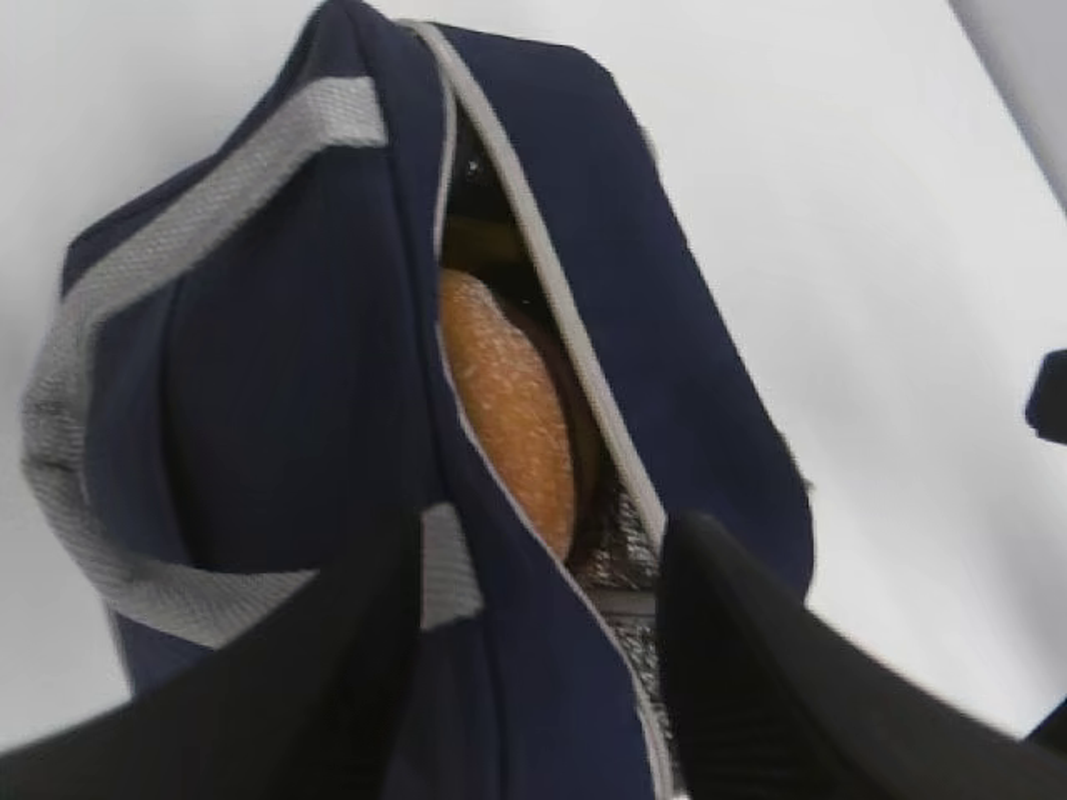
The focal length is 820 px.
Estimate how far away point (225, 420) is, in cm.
20.1
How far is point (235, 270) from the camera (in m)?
0.204
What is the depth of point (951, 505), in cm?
51.6
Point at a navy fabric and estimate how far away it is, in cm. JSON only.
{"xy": [712, 450], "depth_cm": 23.4}
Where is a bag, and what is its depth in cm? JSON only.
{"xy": [350, 620], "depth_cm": 8.5}
